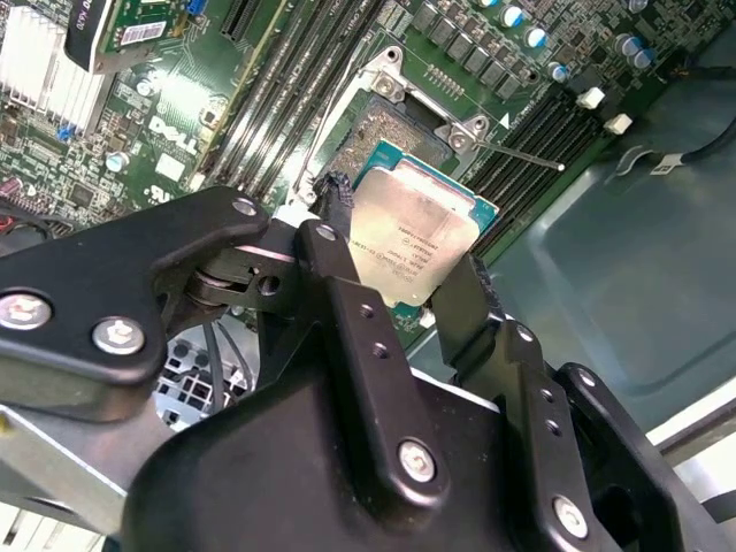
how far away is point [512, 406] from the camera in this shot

Around 9.4 cm.

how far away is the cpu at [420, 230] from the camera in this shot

Around 15.0 cm.

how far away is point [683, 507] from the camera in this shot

Around 8.7 cm.

